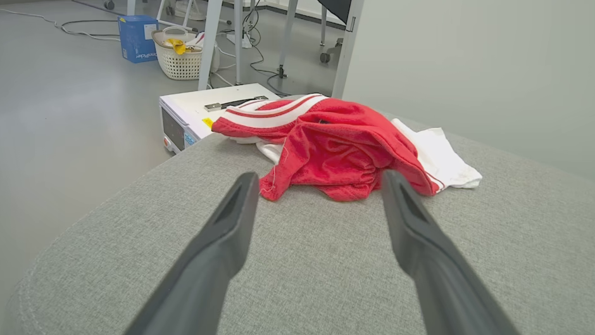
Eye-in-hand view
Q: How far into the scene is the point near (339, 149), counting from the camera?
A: 28.2 centimetres
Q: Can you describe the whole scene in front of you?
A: I'm looking over a grey textured surface where a crumpled red cloth with white stripes lies with some white fabric. My two gripper fingers are in the foreground. Behind the surface there is a grey floor with cables, a basket and a blue box, and a pale panel stands on the right.
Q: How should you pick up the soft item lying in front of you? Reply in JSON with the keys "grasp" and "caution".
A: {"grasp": "pinch a raised fold between both fingers and lift slowly", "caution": "the fabric is loose and may drag the white cloth along with it"}
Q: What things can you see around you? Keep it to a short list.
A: Red and white fabric, basket, blue box, cables, white boxy item
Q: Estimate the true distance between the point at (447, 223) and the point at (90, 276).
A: 28.6 centimetres
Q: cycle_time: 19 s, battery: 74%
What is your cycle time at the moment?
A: 19 s
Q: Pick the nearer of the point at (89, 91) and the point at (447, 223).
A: the point at (447, 223)
